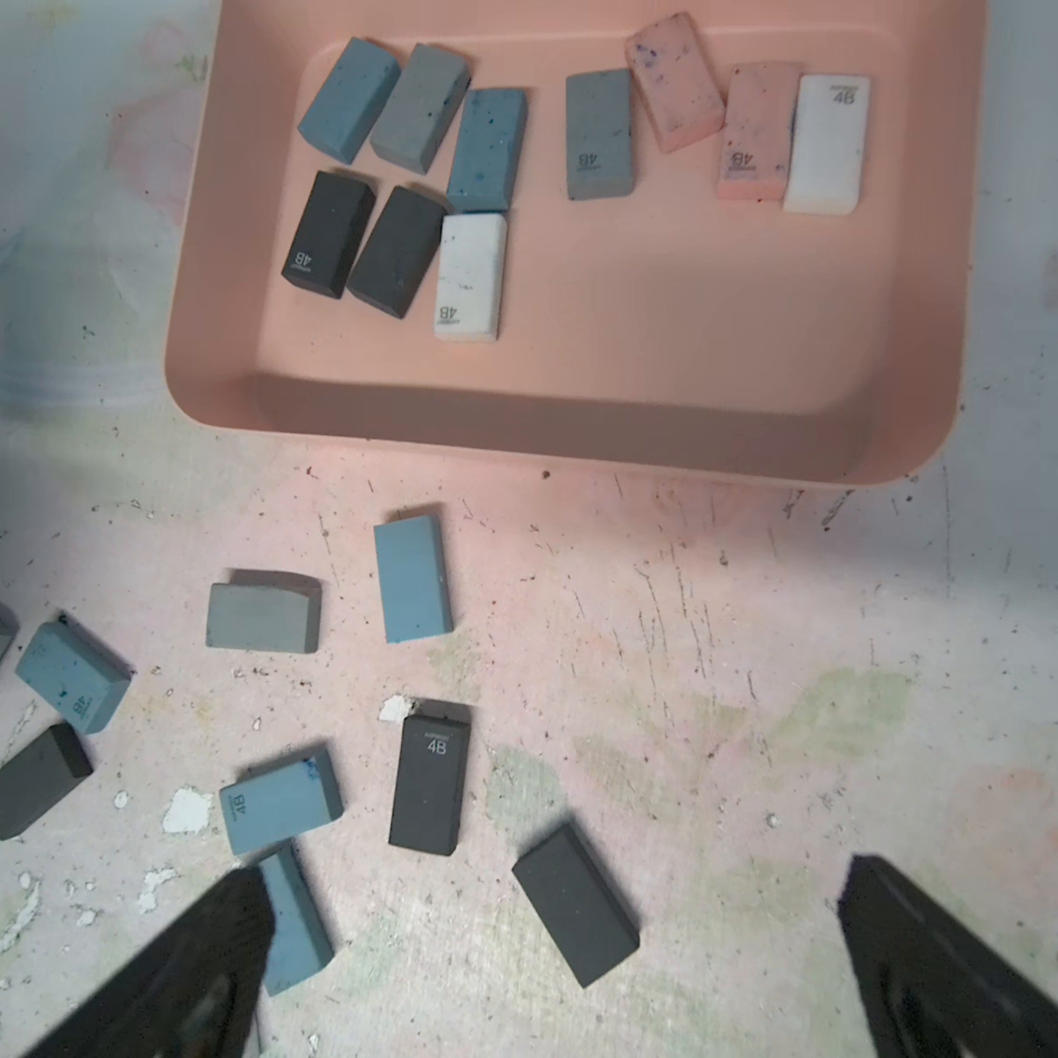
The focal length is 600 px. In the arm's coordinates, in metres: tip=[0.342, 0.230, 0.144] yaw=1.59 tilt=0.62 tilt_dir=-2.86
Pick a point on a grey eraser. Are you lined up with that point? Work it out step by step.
Grey eraser: at (430, 85)
Going straight down, the gripper lands at: (606, 739)
Offset right in the image: about -0.070 m
Offset up in the image: about 0.250 m
Image right, in the arm's axes = (cos(yaw), sin(yaw)) = (cos(1.59), sin(1.59)) = (-0.019, 1.000)
Image up, in the arm's axes = (-sin(yaw), cos(yaw)) = (-1.000, -0.019)
Move = offset right * image right + offset up * image up = -0.070 * (-0.019, 1.000) + 0.250 * (-1.000, -0.019) = (-0.249, -0.075) m
New position = tip + move = (0.342, 0.230) + (-0.249, -0.075) = (0.093, 0.155) m
Distance to move = sqrt((-0.249)^2 + (-0.075)^2) = 0.260 m
Lined up (within 0.02 m)? 0.260 >= 0.02, so no
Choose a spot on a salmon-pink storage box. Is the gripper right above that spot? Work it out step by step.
Salmon-pink storage box: at (724, 339)
Going straight down, the gripper lands at: (606, 739)
Offset right in the image: about 0.048 m
Offset up in the image: about 0.141 m
Image right, in the arm's axes = (cos(yaw), sin(yaw)) = (cos(1.59), sin(1.59)) = (-0.019, 1.000)
Image up, in the arm's axes = (-sin(yaw), cos(yaw)) = (-1.000, -0.019)
Move = offset right * image right + offset up * image up = 0.048 * (-0.019, 1.000) + 0.141 * (-1.000, -0.019) = (-0.142, 0.045) m
New position = tip + move = (0.342, 0.230) + (-0.142, 0.045) = (0.200, 0.275) m
Distance to move = sqrt((-0.142)^2 + 0.045^2) = 0.149 m
Lined up (within 0.02 m)? 0.149 >= 0.02, so no
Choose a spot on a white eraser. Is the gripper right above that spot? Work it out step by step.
White eraser: at (824, 185)
Going straight down, the gripper lands at: (606, 739)
Offset right in the image: about 0.084 m
Offset up in the image: about 0.189 m
Image right, in the arm's axes = (cos(yaw), sin(yaw)) = (cos(1.59), sin(1.59)) = (-0.019, 1.000)
Image up, in the arm's axes = (-sin(yaw), cos(yaw)) = (-1.000, -0.019)
Move = offset right * image right + offset up * image up = 0.084 * (-0.019, 1.000) + 0.189 * (-1.000, -0.019) = (-0.191, 0.080) m
New position = tip + move = (0.342, 0.230) + (-0.191, 0.080) = (0.151, 0.310) m
Distance to move = sqrt((-0.191)^2 + 0.080^2) = 0.207 m
Lined up (within 0.02 m)? 0.207 >= 0.02, so no
